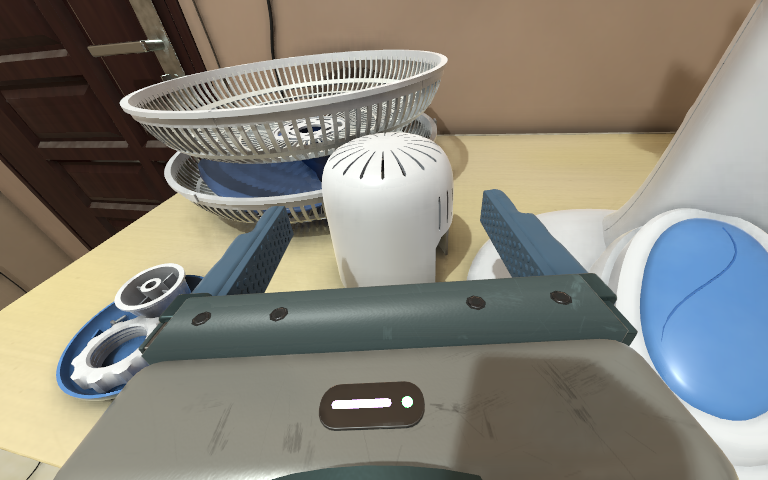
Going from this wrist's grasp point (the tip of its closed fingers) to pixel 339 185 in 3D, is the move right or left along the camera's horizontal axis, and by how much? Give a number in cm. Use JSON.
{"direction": "left", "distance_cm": 2.9}

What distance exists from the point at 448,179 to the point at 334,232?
0.092 meters

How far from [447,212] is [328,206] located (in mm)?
86

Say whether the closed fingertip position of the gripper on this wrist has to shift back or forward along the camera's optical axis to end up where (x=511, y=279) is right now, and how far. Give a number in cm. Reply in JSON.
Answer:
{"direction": "back", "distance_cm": 8.7}

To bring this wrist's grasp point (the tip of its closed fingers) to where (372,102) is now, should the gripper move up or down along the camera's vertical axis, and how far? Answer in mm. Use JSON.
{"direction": "up", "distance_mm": 97}

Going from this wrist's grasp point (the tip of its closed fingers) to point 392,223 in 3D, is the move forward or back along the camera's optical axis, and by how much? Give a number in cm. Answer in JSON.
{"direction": "forward", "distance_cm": 2.0}

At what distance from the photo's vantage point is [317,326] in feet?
0.224

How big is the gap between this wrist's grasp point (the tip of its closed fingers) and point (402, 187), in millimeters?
24

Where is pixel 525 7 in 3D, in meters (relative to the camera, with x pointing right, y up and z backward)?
(0.207, 0.340, -0.411)

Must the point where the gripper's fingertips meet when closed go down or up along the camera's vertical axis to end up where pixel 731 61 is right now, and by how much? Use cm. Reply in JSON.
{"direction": "up", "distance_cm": 8.1}

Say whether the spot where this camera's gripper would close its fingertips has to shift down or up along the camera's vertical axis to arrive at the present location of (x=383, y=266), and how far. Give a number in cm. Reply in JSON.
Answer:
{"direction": "down", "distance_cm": 3.5}

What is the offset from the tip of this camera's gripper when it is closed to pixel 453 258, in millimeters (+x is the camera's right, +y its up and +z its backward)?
(67, -33, -109)

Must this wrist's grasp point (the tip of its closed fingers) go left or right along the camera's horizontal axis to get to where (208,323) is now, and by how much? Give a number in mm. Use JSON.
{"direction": "left", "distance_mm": 45}

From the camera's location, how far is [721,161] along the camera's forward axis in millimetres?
158

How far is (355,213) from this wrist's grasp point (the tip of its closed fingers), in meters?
0.028

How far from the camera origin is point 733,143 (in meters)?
0.152

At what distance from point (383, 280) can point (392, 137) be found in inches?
4.23

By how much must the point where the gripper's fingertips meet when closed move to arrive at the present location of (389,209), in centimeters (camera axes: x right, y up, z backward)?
(0.3, 0.4, -1.5)

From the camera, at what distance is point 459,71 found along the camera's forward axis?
477 mm

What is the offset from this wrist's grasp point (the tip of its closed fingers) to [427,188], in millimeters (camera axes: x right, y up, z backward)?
(28, 17, -17)
